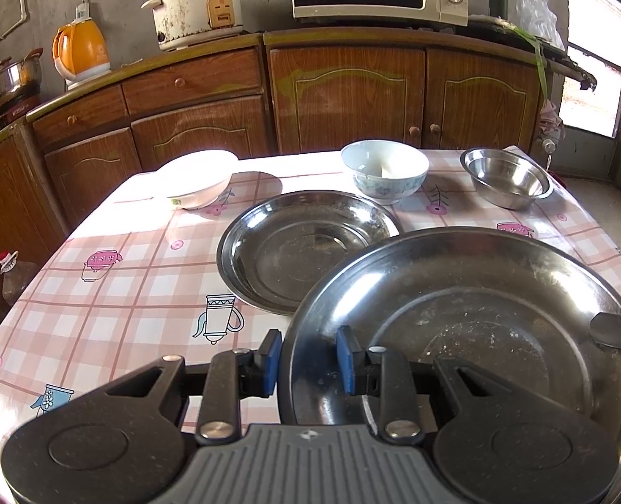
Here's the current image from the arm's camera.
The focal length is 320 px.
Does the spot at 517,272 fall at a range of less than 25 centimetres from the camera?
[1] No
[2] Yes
[2]
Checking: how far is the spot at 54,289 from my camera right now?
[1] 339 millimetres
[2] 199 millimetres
[1]
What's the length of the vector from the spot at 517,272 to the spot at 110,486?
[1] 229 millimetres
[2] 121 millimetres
[1]
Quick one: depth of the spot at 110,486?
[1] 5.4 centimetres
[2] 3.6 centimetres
[2]
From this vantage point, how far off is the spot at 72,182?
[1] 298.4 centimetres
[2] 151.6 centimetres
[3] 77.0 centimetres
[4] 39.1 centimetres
[3]
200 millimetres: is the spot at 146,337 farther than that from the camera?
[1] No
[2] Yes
[2]
